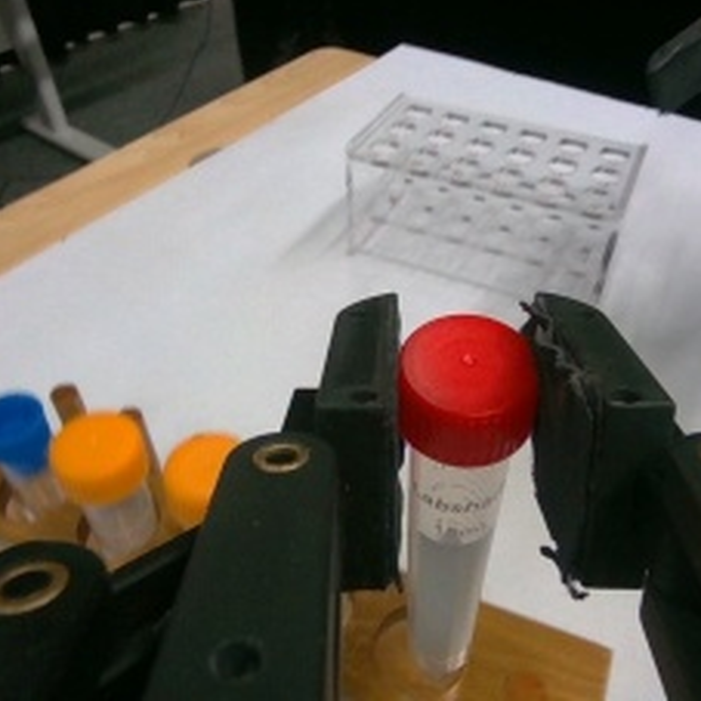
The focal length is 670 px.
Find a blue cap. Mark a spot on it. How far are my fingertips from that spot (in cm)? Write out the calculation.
Where the fingertips would meet: pixel (458, 376), depth ~ 11.4 cm
Blue cap: pixel (13, 430), depth ~ 16.8 cm
Ahead = object depth - fingertip depth = 16.8 - 11.4 = 5.4 cm
Right of the fingertips ~ -10.7 cm
Down from the fingertips ~ 1.7 cm
Distance = sqrt(ahead**2 + right**2 + down**2) = sqrt(5.4**2 + (-10.7)**2 + 1.7**2) = 12.1 cm
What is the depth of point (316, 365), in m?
0.351
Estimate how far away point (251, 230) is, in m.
0.439
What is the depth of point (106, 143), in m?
1.762
